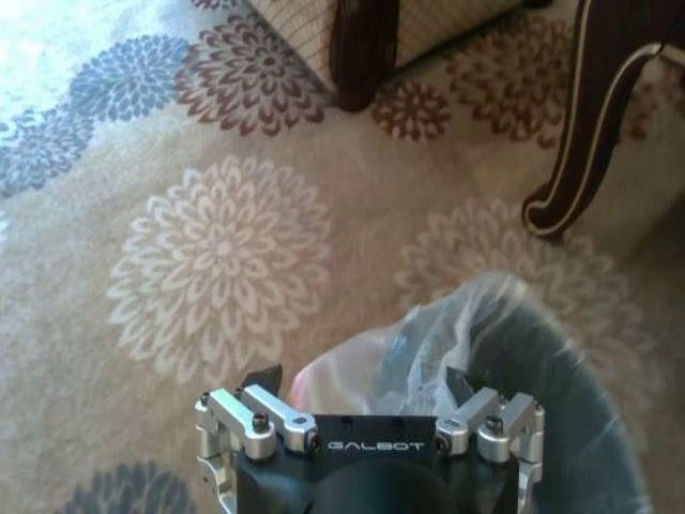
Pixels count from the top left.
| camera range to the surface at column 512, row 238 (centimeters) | 71 |
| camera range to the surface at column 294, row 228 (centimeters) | 74 |
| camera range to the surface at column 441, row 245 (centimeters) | 70 |
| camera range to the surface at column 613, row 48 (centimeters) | 52 |
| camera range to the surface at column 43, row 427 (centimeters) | 55 |
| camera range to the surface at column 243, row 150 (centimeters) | 87 |
